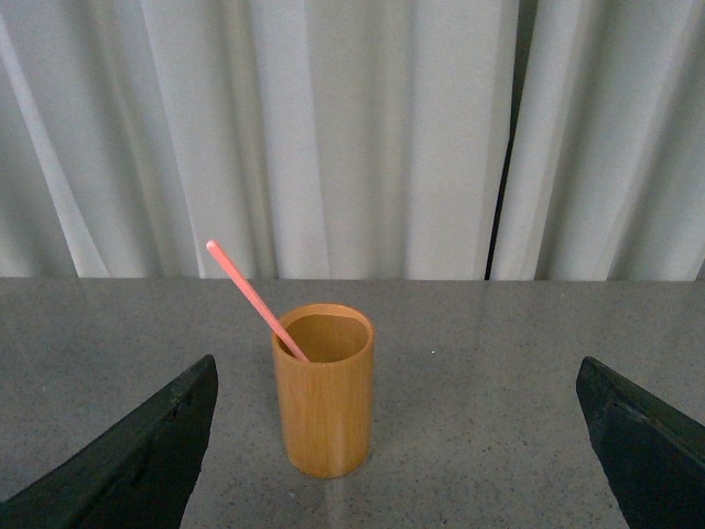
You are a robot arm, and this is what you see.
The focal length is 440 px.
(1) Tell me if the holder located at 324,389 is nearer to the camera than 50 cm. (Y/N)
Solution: Y
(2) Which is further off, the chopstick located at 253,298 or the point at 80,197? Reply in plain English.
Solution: The point at 80,197 is more distant.
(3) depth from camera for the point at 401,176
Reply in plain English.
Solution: The depth is 60.6 cm.
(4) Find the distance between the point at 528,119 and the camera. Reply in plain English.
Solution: The camera is 54.1 cm from the point at 528,119.
